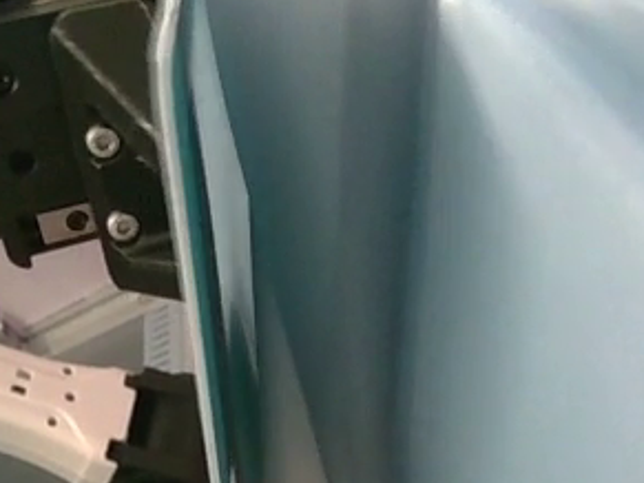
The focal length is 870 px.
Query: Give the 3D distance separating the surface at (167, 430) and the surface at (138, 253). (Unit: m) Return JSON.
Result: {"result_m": 0.326}
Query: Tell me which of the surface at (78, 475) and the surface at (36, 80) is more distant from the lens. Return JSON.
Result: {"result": "surface at (78, 475)"}
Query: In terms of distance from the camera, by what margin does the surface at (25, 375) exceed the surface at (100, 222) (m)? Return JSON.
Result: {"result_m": 0.283}
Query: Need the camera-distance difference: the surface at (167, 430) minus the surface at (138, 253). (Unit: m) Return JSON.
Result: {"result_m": 0.304}
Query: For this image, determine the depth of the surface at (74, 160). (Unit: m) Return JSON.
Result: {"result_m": 0.206}
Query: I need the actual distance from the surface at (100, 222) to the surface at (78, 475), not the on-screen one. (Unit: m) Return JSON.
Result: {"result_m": 0.327}
